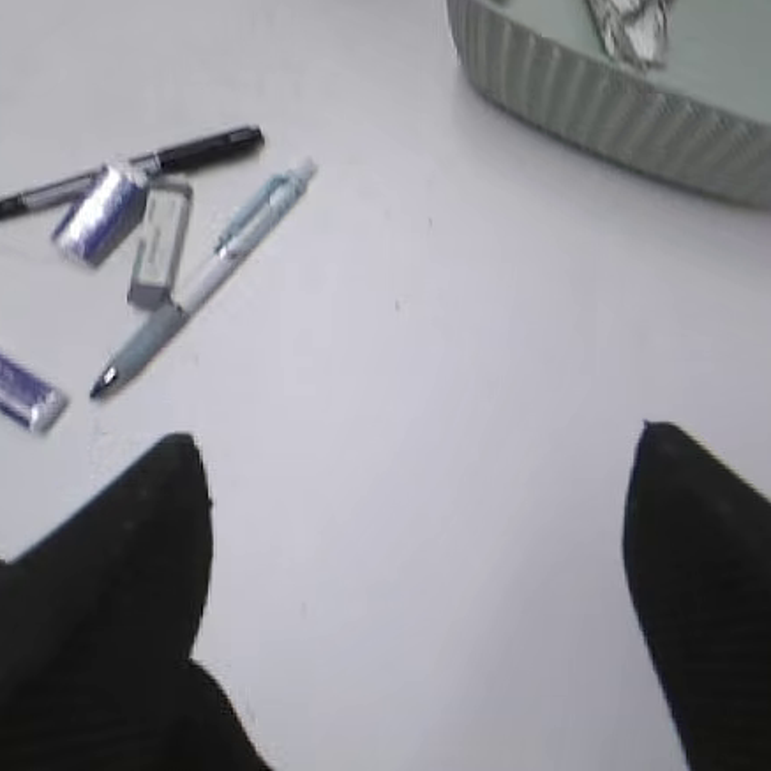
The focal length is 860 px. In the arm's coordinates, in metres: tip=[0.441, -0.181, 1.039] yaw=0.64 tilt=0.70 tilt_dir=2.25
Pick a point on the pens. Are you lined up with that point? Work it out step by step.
Pens: at (198, 288)
Going straight down, the gripper lands at: (430, 537)
Offset right in the picture ≈ -0.101 m
Offset up in the picture ≈ 0.107 m
Picture right, in the arm's axes = (cos(yaw), sin(yaw)) = (cos(0.64), sin(0.64)) = (0.802, 0.597)
Picture up, in the arm's axes = (-sin(yaw), cos(yaw)) = (-0.597, 0.802)
Move = offset right × picture right + offset up × picture up = -0.101 × (0.802, 0.597) + 0.107 × (-0.597, 0.802) = (-0.145, 0.026) m
New position = tip + move = (0.441, -0.181) + (-0.145, 0.026) = (0.296, -0.155) m
Distance to move = √((-0.145)² + 0.026²) = 0.147 m
Lined up (within 0.02 m)? 0.147 ≥ 0.02, so no
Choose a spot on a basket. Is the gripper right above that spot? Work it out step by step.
Basket: at (658, 117)
Going straight down, the gripper lands at: (430, 537)
Offset right in the picture ≈ 0.091 m
Offset up in the picture ≈ 0.158 m
Picture right, in the arm's axes = (cos(yaw), sin(yaw)) = (cos(0.64), sin(0.64)) = (0.802, 0.597)
Picture up, in the arm's axes = (-sin(yaw), cos(yaw)) = (-0.597, 0.802)
Move = offset right × picture right + offset up × picture up = 0.091 × (0.802, 0.597) + 0.158 × (-0.597, 0.802) = (-0.021, 0.181) m
New position = tip + move = (0.441, -0.181) + (-0.021, 0.181) = (0.420, 0.000) m
Distance to move = √((-0.021)² + 0.181²) = 0.182 m
Lined up (within 0.02 m)? 0.182 ≥ 0.02, so no
